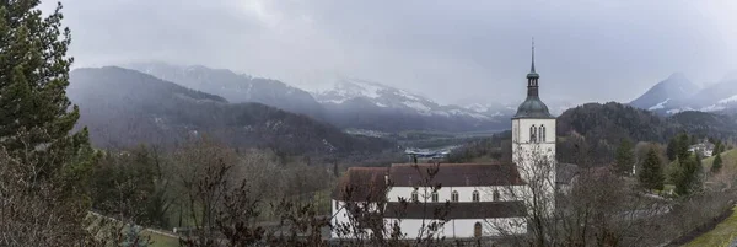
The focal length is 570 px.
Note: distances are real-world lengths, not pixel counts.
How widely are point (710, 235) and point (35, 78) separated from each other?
82.6 feet

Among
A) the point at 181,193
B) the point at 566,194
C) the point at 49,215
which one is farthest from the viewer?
the point at 181,193

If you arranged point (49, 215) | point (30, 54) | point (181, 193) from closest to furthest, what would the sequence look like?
1. point (49, 215)
2. point (30, 54)
3. point (181, 193)

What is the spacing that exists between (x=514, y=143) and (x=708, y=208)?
51.5 feet

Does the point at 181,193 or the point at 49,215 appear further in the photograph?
the point at 181,193

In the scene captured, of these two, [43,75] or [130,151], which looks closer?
[43,75]

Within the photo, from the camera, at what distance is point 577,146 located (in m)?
17.3

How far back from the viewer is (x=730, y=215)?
28.5 m

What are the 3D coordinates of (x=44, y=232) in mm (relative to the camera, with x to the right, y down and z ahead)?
(-3501, 1182, 6215)

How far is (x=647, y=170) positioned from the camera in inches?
1886

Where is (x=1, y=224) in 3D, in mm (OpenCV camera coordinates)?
(-3946, 1084, 6184)

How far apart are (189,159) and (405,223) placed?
45.7 ft

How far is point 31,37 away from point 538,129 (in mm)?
33041

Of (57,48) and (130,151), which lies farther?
(130,151)

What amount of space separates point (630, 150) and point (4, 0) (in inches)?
2427

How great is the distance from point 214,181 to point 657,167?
50.4 m

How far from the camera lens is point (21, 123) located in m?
12.5

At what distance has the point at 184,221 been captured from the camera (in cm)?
4516

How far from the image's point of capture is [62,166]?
42.1 feet

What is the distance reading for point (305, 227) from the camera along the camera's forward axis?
486 cm

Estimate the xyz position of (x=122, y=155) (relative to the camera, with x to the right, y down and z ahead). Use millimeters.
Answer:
(-17012, 2206, 39688)

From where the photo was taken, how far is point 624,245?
17219 mm

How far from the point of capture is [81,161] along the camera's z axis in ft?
44.6
